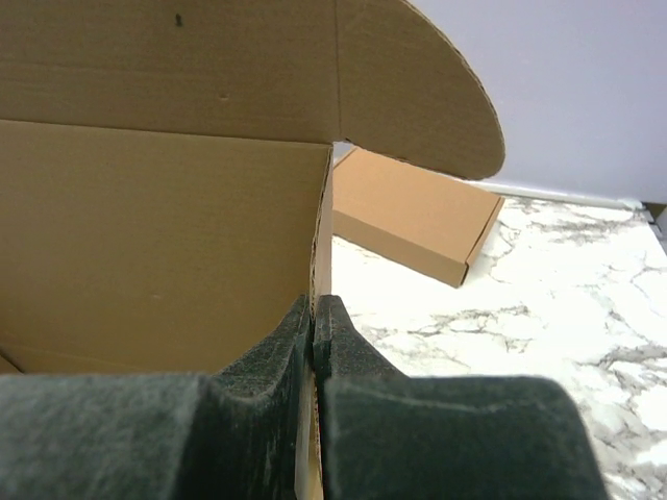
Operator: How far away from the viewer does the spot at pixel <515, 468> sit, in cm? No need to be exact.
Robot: 3 centimetres
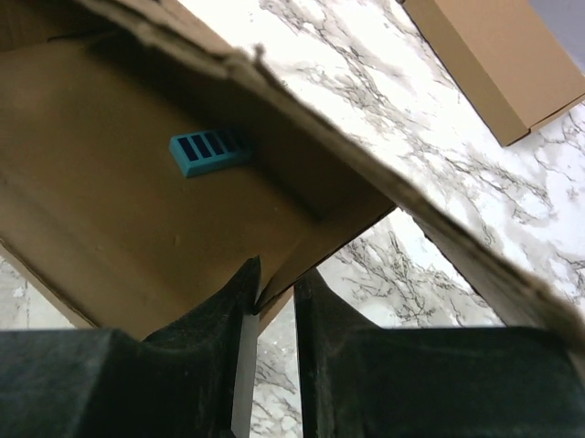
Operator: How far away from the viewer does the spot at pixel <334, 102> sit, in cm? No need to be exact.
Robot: 34 centimetres
